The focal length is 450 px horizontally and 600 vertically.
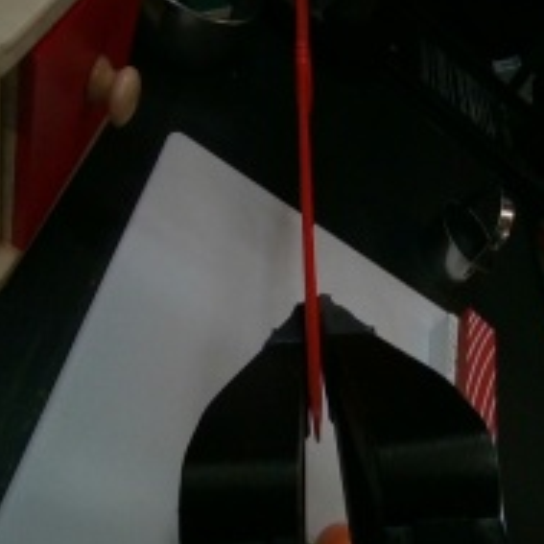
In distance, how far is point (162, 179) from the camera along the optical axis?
0.284m

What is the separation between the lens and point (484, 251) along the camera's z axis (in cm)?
34.3

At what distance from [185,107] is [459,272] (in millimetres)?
238

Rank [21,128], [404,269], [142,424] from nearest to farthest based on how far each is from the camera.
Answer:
[21,128]
[142,424]
[404,269]

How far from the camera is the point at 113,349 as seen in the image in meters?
0.227

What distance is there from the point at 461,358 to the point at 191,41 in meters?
0.248

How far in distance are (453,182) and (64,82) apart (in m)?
0.374

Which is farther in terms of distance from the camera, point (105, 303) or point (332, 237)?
point (332, 237)

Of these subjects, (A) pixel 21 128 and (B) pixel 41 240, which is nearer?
(A) pixel 21 128

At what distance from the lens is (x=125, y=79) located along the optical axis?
21.9 centimetres

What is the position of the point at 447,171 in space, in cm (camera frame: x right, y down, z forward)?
(18.2, -7.9, 45.5)

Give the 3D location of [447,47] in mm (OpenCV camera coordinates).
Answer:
(249, -239, 616)

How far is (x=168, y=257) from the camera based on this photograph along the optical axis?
262 millimetres

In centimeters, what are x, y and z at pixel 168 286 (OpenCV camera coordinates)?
(-5.7, 0.6, 25.4)

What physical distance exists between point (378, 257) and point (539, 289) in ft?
0.697

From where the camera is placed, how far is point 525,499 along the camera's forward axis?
308 millimetres

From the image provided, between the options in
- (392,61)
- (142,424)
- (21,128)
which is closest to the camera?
(21,128)

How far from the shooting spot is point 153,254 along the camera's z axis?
0.259 metres

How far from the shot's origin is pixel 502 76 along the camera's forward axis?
64.3cm

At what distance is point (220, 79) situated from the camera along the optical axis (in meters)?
0.352

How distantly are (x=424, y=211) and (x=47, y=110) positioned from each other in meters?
0.316

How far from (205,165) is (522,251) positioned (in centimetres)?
34.5

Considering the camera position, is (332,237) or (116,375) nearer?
(116,375)
